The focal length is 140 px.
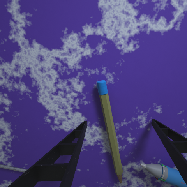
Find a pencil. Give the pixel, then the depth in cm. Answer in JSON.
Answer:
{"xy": [110, 127], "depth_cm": 14.8}

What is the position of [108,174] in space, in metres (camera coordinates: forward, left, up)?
(0.179, -0.020, -0.108)

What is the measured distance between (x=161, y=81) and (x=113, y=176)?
137 mm

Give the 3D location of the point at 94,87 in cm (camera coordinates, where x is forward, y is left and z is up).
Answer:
(14.7, -0.2, 0.6)

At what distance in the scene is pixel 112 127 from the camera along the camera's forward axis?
0.149 m

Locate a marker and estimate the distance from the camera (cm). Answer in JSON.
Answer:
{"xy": [168, 175], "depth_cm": 14.9}

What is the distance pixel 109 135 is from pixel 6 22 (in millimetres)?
155

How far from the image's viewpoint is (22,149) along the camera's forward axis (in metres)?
0.183

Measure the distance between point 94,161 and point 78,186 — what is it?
0.162 ft

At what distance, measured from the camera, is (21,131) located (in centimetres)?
17.5

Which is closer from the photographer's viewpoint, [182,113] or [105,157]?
[182,113]

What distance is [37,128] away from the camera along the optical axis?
17.1 cm

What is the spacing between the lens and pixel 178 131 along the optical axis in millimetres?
149

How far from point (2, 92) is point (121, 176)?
172 mm

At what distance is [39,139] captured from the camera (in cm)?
17.5

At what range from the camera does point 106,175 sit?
18.0 cm

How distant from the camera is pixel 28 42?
14.2 cm
